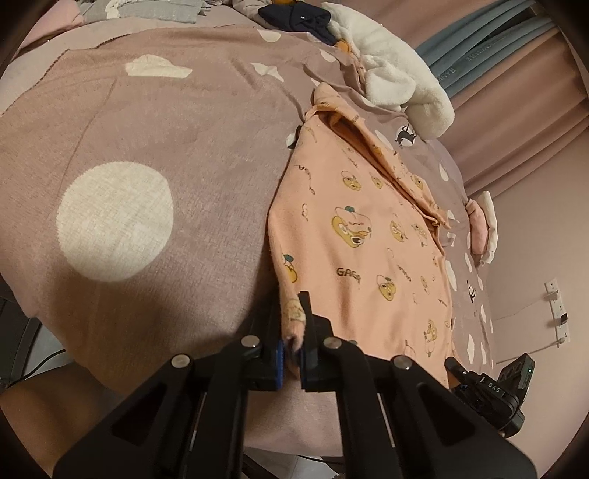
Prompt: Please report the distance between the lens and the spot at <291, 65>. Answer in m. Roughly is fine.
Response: Depth: 0.34 meters.

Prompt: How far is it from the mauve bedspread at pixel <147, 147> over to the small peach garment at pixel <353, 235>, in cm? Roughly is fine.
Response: Close to 16 centimeters.

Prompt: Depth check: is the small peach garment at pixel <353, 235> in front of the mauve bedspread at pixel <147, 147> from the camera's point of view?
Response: no

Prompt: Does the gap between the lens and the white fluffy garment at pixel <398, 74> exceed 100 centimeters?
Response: no

